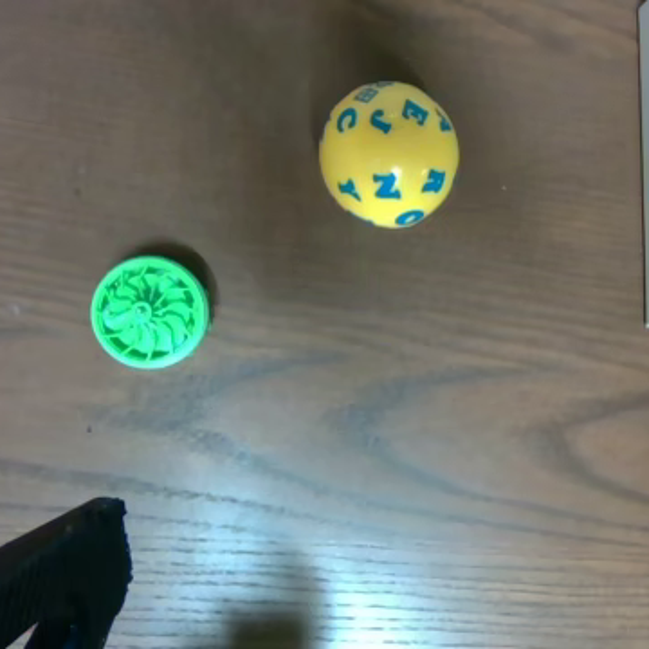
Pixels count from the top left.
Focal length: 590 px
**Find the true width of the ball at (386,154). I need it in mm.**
roughly 62 millimetres

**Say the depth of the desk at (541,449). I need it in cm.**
roughly 32.5 centimetres

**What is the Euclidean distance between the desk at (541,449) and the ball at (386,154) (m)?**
roughly 0.182 metres

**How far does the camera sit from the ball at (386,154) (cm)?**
roughly 24.8 centimetres

